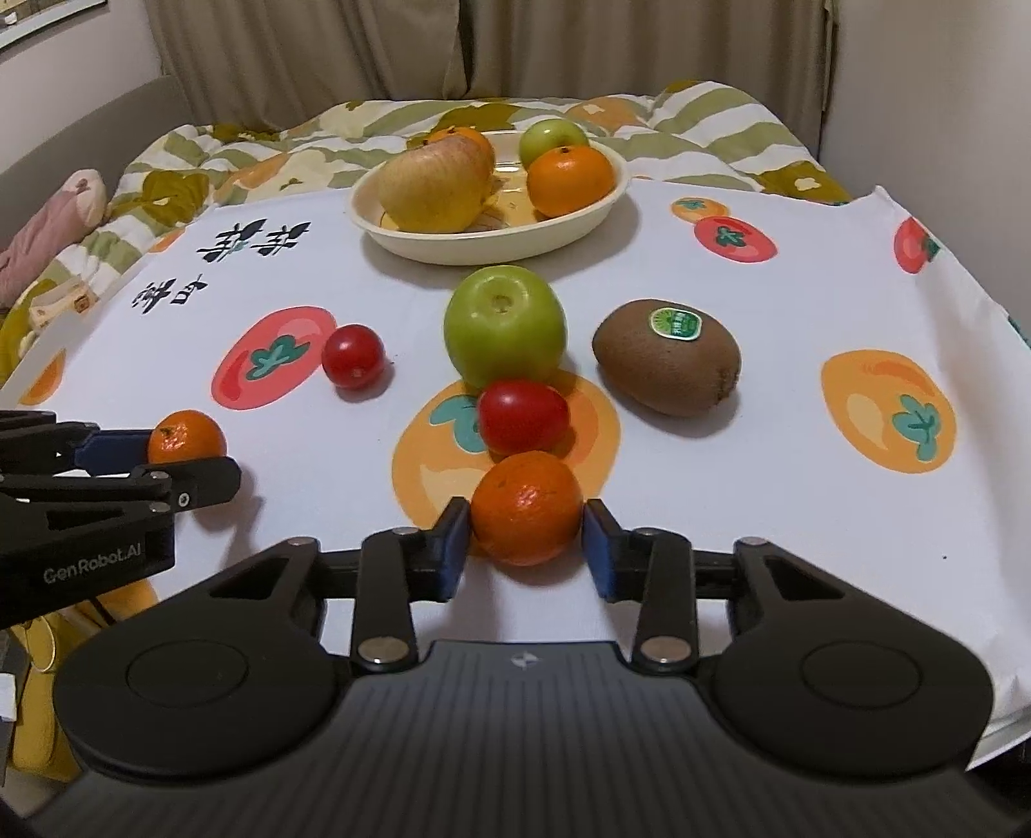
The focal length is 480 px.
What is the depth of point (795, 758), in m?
0.033
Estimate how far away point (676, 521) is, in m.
0.167
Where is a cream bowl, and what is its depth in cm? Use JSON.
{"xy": [531, 240], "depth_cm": 25.5}
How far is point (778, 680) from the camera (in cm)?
4.6
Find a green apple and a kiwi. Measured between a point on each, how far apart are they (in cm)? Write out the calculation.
Green apple: at (502, 318), depth ≈ 18.6 cm
Kiwi: at (671, 356), depth ≈ 17.7 cm
Gap across the image ≈ 6.6 cm
Depth gap = 18.6 - 17.7 = 0.9 cm
Total distance = sqrt(gap across the image^2 + depth gap^2) = sqrt(6.6^2 + 0.9^2) = 6.7 cm
